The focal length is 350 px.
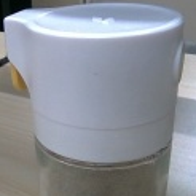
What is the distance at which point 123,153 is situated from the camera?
135 mm

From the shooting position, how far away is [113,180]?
14.1 centimetres

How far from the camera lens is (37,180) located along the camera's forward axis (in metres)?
0.25

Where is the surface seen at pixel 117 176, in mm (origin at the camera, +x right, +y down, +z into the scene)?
(7, 31, 140)

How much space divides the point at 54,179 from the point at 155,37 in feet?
0.23

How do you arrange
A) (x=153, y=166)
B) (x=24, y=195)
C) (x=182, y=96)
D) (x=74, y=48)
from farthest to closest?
(x=182, y=96) → (x=24, y=195) → (x=153, y=166) → (x=74, y=48)

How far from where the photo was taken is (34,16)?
13.7 centimetres

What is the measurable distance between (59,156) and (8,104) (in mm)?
239

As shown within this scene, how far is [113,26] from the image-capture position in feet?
0.40

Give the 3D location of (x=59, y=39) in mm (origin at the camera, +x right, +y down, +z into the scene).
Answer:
(-13, -20, 115)

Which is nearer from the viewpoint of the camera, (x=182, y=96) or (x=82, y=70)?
(x=82, y=70)

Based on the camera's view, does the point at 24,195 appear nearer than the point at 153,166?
No

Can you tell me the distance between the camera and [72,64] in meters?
0.12

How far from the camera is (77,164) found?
0.14m

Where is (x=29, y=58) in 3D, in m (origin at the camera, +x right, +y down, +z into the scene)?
(-0.026, -0.015, 0.129)

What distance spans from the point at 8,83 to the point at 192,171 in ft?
0.79

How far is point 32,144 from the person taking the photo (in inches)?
11.65

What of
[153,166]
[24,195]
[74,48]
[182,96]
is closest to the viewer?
[74,48]

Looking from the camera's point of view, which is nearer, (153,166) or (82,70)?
(82,70)

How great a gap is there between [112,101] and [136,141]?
21 mm

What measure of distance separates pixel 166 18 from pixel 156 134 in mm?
44

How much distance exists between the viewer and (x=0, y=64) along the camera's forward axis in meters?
0.47
